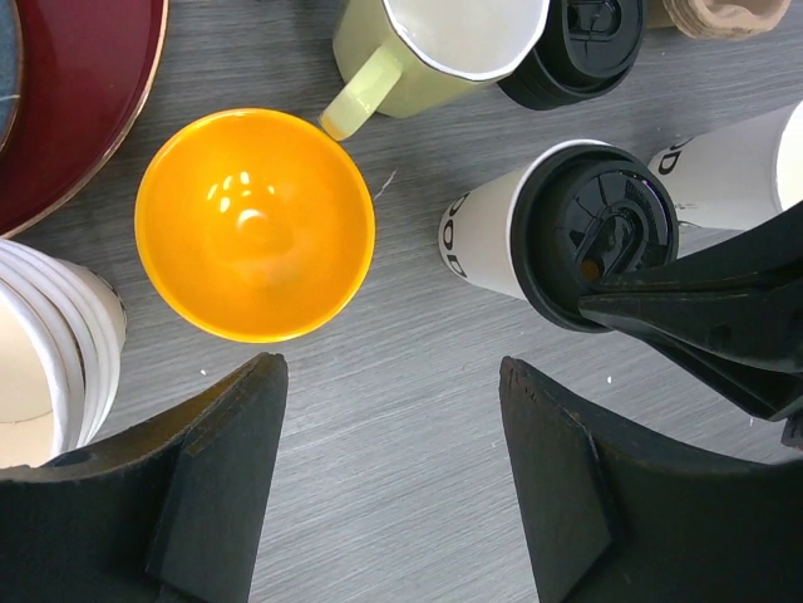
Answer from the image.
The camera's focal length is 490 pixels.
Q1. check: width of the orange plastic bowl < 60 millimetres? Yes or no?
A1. no

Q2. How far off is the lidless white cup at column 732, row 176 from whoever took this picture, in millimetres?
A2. 314 millimetres

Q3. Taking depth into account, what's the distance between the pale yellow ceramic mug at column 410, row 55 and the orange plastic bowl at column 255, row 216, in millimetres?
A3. 118 millimetres

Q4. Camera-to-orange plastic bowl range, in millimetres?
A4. 265 millimetres

